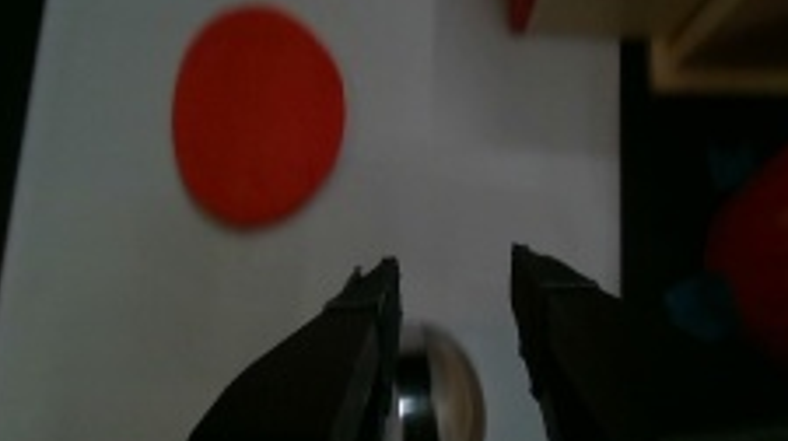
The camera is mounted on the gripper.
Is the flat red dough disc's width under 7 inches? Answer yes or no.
yes
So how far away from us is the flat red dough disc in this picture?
about 10.1 inches
